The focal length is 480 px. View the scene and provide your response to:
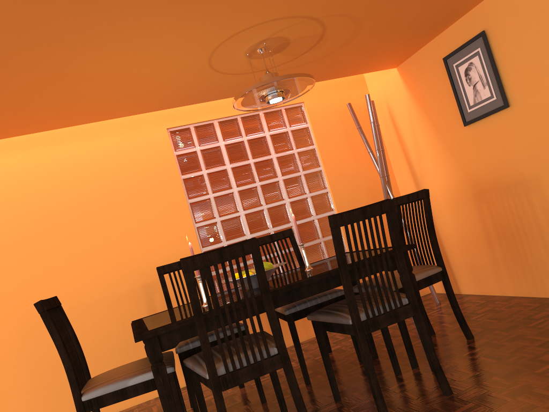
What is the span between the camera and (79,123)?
8.92ft

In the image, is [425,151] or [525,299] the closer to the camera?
[525,299]

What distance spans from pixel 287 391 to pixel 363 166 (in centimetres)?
194

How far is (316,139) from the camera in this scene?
12.1 ft

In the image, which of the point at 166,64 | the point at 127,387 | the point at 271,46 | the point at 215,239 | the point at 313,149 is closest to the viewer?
the point at 127,387

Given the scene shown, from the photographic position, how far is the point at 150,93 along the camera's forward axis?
2586mm

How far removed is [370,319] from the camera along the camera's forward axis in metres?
1.83

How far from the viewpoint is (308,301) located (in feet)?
8.23

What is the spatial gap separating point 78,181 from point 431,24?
2399mm

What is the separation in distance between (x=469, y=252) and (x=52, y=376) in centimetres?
281

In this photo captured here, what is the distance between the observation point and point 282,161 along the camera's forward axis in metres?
3.58

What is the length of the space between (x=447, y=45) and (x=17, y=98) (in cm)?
245

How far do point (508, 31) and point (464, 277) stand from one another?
1663 millimetres

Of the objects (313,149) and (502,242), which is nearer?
(502,242)

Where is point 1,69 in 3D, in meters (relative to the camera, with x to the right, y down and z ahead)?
(-1.08, -0.54, 1.87)

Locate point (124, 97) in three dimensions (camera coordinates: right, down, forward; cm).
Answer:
(-80, -58, 254)

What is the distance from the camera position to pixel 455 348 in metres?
2.34

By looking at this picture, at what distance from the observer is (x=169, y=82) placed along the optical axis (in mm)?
2510

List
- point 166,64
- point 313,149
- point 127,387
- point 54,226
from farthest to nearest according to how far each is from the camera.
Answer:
1. point 313,149
2. point 54,226
3. point 166,64
4. point 127,387

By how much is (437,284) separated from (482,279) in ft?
1.66

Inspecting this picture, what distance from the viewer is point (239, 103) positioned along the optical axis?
2.38m

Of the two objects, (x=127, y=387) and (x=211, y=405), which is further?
(x=211, y=405)

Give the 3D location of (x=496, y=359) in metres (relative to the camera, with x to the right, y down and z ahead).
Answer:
(0.97, 0.67, 2.07)
